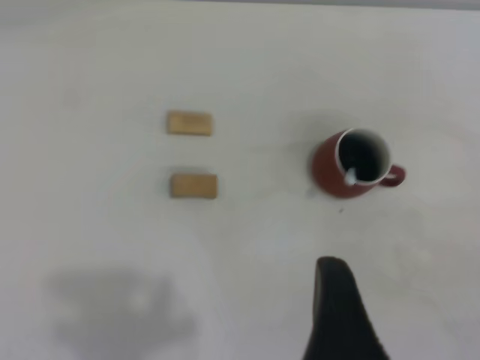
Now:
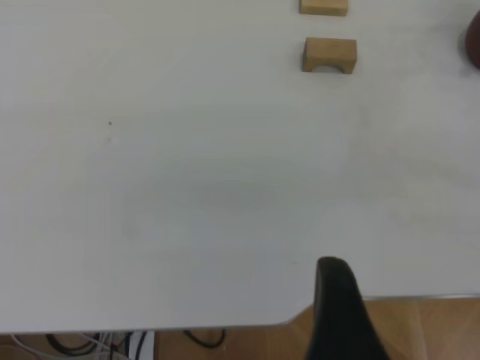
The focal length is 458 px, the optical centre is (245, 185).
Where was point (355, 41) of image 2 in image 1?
[215, 176]
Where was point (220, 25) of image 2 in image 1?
[91, 148]
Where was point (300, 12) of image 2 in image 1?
[168, 132]
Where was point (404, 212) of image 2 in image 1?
[252, 332]
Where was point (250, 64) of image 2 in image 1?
[121, 191]
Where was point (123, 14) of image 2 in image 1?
out of view
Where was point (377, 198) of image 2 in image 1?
[232, 321]
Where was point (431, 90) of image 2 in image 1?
[281, 212]
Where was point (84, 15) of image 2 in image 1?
out of view
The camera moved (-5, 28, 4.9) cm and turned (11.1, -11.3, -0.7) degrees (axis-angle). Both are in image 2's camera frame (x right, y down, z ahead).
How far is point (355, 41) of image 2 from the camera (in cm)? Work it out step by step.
In image 1: (215, 176)
Lens distortion: small
With the camera's turn undone = (215, 176) rotated by (-11.1, 11.3, 0.7) degrees = (306, 266)
Disparity in y = 266 - 41 = 225 px
Pixels from centre = 266 - 185 = 81 px
Depth = (focal length * move down - pixels from centre * move ahead) / disparity = (458 * 28 - 81 * 4.9) / 225 = (12824 - 396.9) / 225 = 12427.1 / 225 = 55.2 cm
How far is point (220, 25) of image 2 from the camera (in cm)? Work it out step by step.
In image 1: (91, 148)
Lens distortion: small
With the camera's turn undone = (91, 148) rotated by (-11.1, 11.3, 0.7) degrees = (186, 236)
Disparity in y = 236 - 25 = 211 px
Pixels from centre = 236 - 185 = 51 px
Depth = (focal length * move down - pixels from centre * move ahead) / disparity = (458 * 28 - 51 * 4.9) / 211 = (12824 - 249.9) / 211 = 12574.1 / 211 = 59.6 cm
